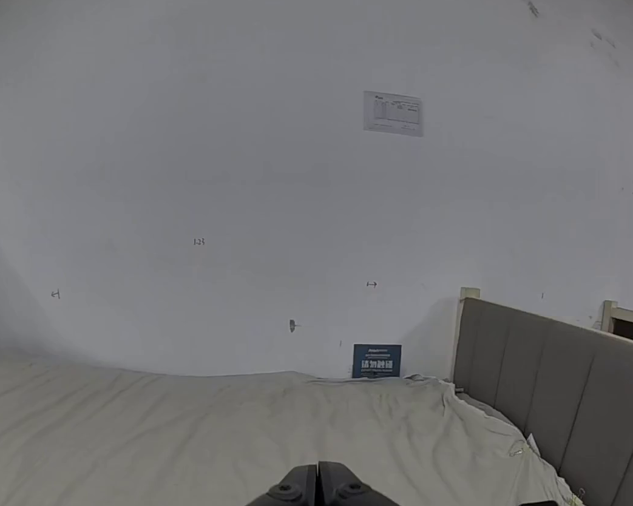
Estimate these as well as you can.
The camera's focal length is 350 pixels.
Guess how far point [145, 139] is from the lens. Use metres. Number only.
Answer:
1.18
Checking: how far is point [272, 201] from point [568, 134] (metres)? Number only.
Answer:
1.34
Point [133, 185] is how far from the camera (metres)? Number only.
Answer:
1.18
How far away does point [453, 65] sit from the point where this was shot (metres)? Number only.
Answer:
1.24
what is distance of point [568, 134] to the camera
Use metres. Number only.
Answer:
1.26
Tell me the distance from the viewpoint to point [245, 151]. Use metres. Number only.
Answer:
1.20
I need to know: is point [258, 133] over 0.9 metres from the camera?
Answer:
Yes
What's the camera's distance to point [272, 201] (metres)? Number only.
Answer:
1.20
